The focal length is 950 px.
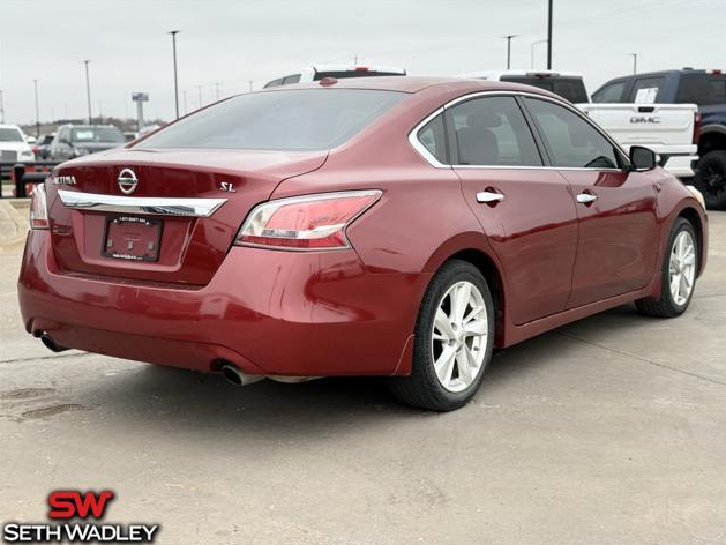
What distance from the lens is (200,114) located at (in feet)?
16.1

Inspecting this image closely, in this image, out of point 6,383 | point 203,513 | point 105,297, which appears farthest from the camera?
point 6,383

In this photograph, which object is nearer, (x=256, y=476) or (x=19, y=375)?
(x=256, y=476)

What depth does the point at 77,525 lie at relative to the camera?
3177mm

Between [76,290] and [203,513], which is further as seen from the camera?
[76,290]

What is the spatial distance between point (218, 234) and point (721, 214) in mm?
11683

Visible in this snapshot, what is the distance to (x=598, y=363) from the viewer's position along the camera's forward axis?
5.34 meters

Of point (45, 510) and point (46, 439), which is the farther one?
point (46, 439)

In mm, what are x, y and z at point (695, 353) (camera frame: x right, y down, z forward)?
(1962, 480, 5574)

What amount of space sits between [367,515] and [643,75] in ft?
41.9

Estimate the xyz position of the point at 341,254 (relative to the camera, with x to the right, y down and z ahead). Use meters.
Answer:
(-0.09, -0.07, 3.73)

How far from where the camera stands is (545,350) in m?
5.64

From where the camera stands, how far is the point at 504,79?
43.2 feet

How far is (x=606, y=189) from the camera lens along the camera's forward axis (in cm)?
553

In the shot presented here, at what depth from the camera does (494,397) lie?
4654mm

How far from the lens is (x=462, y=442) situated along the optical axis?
398 cm

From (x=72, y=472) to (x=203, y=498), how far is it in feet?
1.97

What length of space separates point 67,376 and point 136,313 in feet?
4.75

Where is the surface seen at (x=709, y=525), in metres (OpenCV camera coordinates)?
(1.18, 0.86, 3.21)

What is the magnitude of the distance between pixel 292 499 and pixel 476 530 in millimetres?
672

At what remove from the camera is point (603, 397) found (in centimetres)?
467

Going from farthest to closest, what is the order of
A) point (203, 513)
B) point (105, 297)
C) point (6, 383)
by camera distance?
point (6, 383)
point (105, 297)
point (203, 513)

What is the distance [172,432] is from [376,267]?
1160 millimetres
